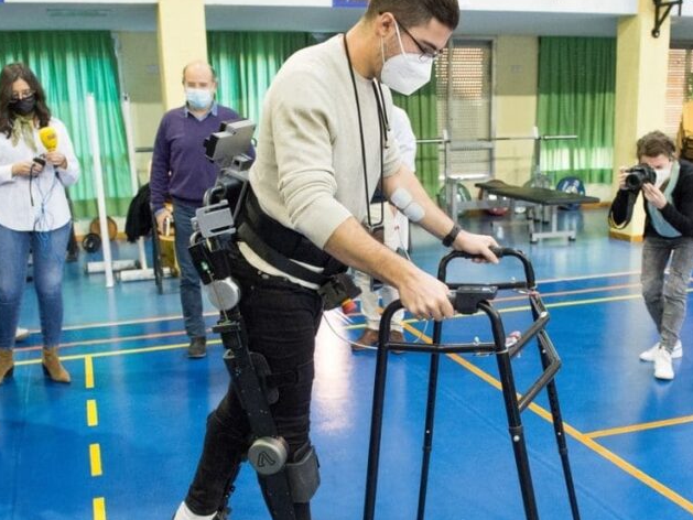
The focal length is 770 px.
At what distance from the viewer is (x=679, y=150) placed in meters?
9.89

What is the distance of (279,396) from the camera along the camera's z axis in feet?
6.91

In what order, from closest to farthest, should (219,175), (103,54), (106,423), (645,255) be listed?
(219,175) < (106,423) < (645,255) < (103,54)

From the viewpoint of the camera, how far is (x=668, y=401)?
156 inches

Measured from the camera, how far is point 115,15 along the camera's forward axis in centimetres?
812

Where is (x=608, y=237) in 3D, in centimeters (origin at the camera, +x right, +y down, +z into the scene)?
(314, -27, 935)

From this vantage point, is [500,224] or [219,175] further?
[500,224]

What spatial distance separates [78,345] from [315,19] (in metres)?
5.20

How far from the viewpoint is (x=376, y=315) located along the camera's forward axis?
5042 mm

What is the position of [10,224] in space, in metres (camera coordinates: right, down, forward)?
(-1.74, -0.18, 3.97)

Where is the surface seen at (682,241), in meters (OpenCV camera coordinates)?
(1.88, -0.10, 4.38)

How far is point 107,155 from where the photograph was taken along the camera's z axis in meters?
9.84

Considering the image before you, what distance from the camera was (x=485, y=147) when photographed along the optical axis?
11.7 m

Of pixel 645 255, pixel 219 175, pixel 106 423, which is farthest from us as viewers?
pixel 645 255

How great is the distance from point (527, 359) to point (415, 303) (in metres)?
3.21

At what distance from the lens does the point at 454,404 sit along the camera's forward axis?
395cm

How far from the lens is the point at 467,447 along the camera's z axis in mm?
3425

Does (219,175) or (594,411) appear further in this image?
(594,411)

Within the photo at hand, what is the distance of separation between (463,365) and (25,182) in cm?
264

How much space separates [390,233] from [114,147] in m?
6.60

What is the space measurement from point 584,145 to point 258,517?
1051cm

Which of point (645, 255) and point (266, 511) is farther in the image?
point (645, 255)

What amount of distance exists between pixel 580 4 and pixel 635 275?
334 cm
